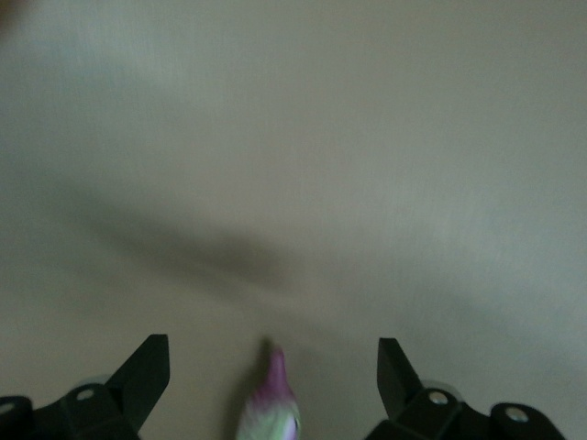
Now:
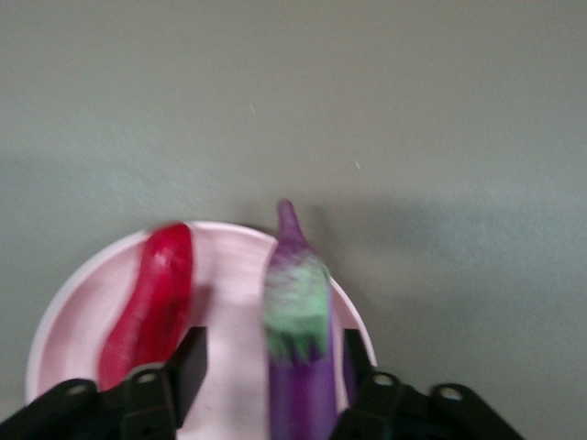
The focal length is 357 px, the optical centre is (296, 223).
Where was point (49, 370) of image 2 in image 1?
out of view
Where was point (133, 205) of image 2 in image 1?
out of view
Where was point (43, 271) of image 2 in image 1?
out of view
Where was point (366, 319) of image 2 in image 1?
out of view
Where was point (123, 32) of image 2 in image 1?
out of view
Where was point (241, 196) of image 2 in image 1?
out of view
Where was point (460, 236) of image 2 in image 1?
out of view
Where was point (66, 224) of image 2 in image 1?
out of view
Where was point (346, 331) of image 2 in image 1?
on the gripper
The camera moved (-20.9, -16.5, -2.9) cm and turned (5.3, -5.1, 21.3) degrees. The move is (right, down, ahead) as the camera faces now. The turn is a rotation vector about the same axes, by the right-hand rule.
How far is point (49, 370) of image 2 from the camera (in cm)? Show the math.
Same point in image 1: out of view, so can't triangulate
Estimated depth ~ 20.6 cm
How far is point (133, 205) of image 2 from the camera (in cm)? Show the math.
Same point in image 1: out of view, so can't triangulate
Estimated depth ~ 22.4 cm
